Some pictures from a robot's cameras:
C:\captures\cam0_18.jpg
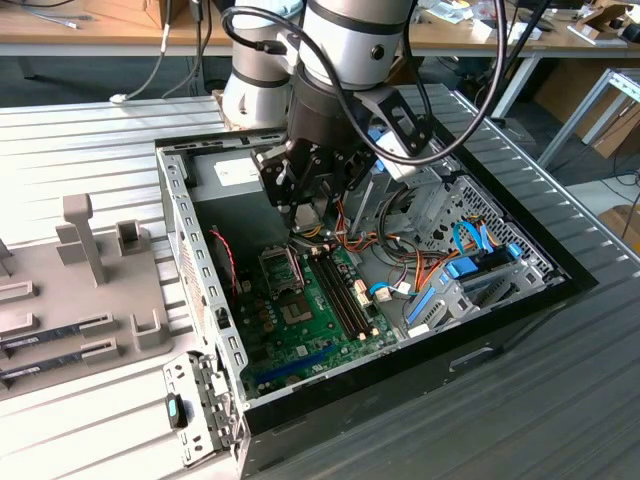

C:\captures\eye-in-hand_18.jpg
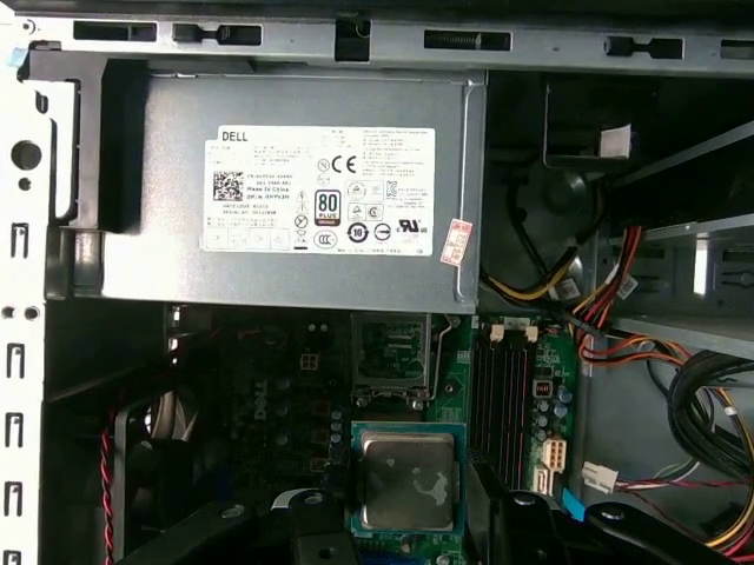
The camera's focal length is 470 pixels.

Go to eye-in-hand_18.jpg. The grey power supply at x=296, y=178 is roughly 8cm across.
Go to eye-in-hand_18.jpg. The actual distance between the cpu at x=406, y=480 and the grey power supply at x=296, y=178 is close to 11cm.
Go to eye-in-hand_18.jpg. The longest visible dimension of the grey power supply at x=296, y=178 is 11cm.
